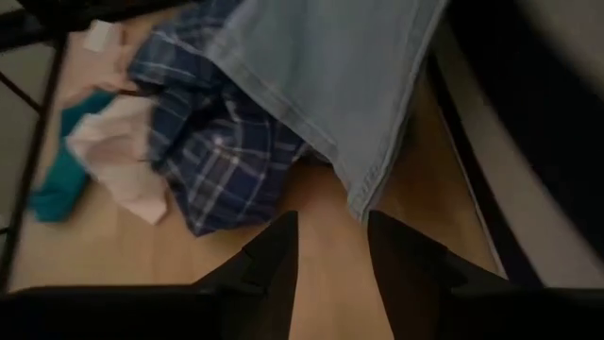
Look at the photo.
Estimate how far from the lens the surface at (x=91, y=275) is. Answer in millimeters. I'd say 309 mm.
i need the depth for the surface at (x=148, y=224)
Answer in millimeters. 327 mm or so.
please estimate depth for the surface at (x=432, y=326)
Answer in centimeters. Looks like 6.4 cm.
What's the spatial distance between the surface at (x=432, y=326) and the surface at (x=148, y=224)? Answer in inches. Around 13.0 in.
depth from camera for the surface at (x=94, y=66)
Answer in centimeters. Roughly 45.8 cm from the viewpoint.
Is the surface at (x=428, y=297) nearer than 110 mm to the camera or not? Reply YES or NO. YES.
